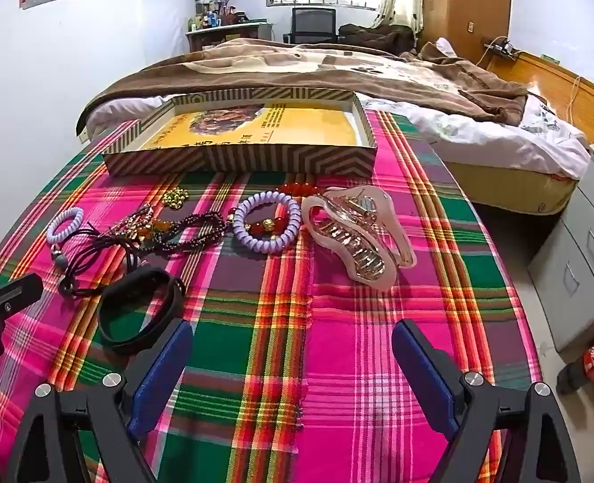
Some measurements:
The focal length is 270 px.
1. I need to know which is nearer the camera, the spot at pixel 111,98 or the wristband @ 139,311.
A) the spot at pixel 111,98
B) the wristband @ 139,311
B
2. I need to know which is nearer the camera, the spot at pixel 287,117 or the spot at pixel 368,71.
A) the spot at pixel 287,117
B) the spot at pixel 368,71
A
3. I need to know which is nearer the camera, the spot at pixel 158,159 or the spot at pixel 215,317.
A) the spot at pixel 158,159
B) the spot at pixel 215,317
B
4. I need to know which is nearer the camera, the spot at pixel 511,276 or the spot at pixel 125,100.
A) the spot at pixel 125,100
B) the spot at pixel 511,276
A
